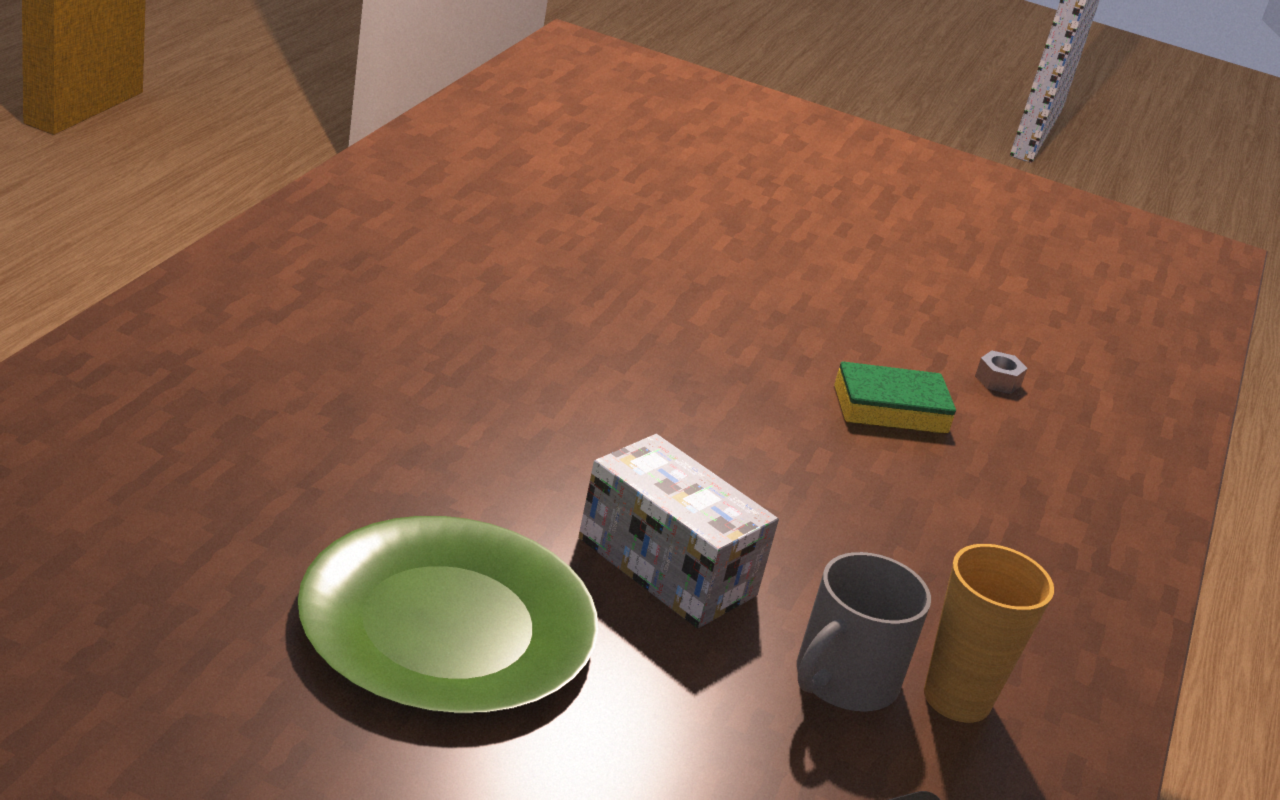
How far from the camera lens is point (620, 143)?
1904 mm

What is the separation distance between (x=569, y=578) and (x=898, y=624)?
0.779 feet

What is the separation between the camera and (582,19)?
4676mm

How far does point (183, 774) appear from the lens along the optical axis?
3.337 feet

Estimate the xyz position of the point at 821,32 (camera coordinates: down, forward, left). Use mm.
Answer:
(-1066, 4945, -526)

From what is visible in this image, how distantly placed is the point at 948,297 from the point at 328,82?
8.505 ft

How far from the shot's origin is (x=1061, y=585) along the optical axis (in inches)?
52.95

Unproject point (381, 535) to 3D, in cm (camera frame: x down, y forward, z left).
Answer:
(9.7, 122.0, 18.5)

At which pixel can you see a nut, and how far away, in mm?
(1001,372), 1577 mm

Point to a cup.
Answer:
(984, 628)

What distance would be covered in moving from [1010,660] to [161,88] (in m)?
3.103

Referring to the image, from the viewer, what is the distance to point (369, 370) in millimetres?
1423

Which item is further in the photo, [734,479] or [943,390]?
[943,390]

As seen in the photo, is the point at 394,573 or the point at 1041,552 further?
the point at 1041,552

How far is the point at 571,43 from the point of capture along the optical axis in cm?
213.3

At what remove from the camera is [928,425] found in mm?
1498

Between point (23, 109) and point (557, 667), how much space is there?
2.802 m

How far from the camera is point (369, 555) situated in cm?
120.3

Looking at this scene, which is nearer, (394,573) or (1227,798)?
(394,573)
